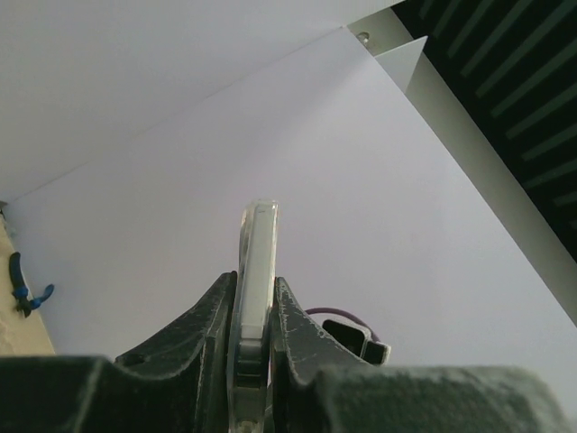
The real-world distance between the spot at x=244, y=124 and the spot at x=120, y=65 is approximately 0.303 m.
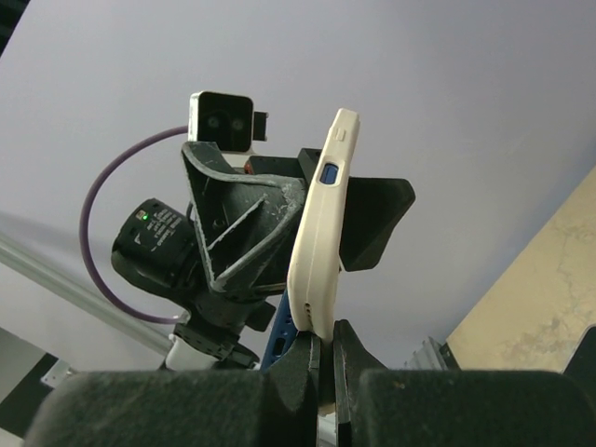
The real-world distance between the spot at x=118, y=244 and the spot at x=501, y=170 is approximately 0.627 m.
